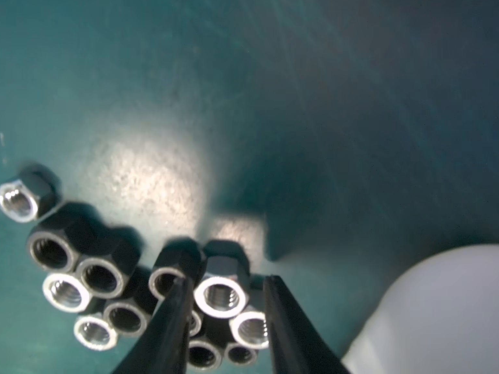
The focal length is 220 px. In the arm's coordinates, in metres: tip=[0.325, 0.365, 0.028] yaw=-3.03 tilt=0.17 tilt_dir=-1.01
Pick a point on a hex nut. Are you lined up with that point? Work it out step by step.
Hex nut: pixel (26, 195)
Going straight down, the gripper lands at: (224, 289)
Error right in the picture ≈ -0.088 m
Error up in the picture ≈ 0.040 m
Picture right, in the arm's axes = (cos(yaw), sin(yaw)) = (cos(-3.03), sin(-3.03)) = (-0.994, -0.111)
Picture up, in the arm's axes = (-sin(yaw), cos(yaw)) = (0.111, -0.994)
Move = error right × picture right + error up × picture up = -0.088 × (-0.994, -0.111) + 0.040 × (0.111, -0.994) = (0.092, -0.030) m
Target = tip + move = (0.325, 0.365) + (0.092, -0.030) = (0.417, 0.335) m
Length of the move = √(0.092² + (-0.030)²) = 0.097 m
Lined up (within 0.02 m)? 0.097 ≥ 0.02, so no
